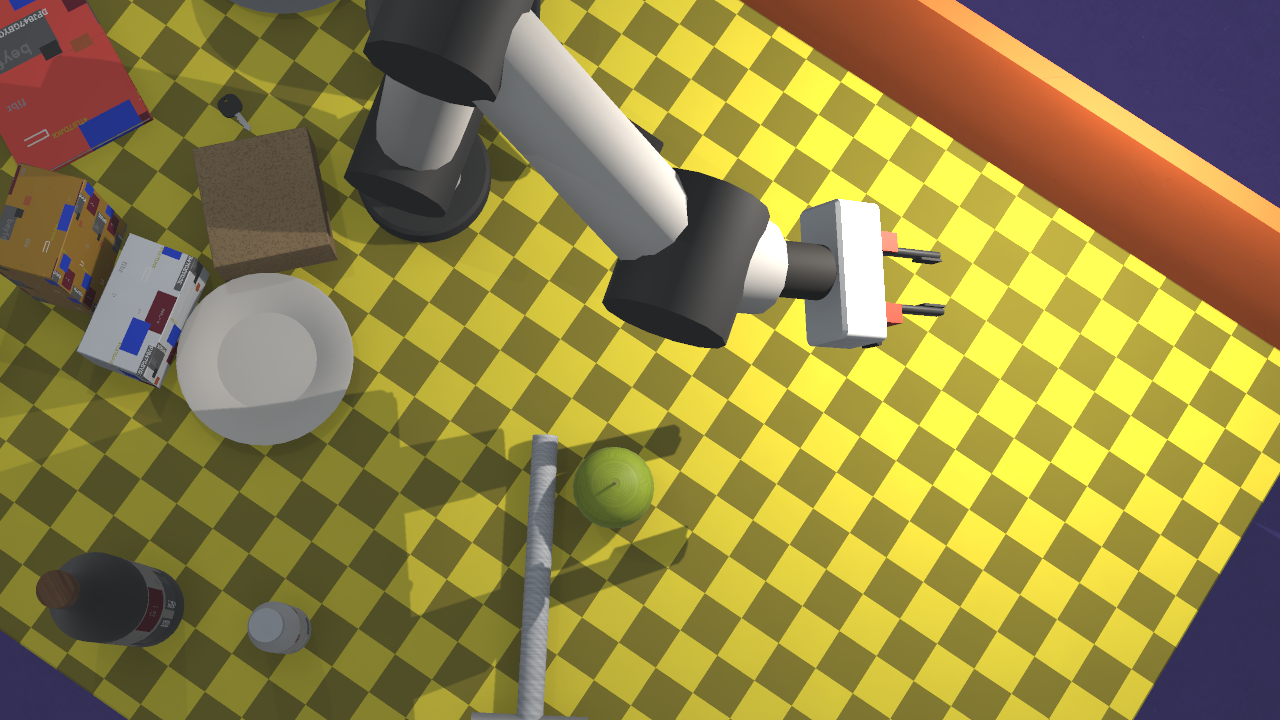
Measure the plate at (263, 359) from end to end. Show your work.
Actual span ≈ 17.1 cm
Edges: (202, 421), (327, 296)
Span in the image = sqrt((327 - 202)^2 + (421 - 296)^2) = 177 px
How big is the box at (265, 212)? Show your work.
Actual span ≈ 13.2 cm
Edges: (250, 137), (277, 271)
Span in the image = sqrt((277 - 250)^2 + (271 - 137)^2) = 137 px
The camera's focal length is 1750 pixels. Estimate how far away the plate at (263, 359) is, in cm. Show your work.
Distance = focal length * actual span / span in the image = 1750 * 17.1 / 177 = 169.1 cm
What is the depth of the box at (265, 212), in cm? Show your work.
Distance = focal length * actual span / span in the image = 1750 * 13.2 / 137 = 168.6 cm
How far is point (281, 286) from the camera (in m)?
1.722
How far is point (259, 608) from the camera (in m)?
1.582
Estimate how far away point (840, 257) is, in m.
1.422
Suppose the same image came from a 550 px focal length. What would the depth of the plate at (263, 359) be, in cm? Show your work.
Distance = focal length * actual span / span in the image = 550 * 17.1 / 177 = 53.1 cm
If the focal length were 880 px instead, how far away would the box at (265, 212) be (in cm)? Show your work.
Distance = focal length * actual span / span in the image = 880 * 13.2 / 137 = 84.8 cm
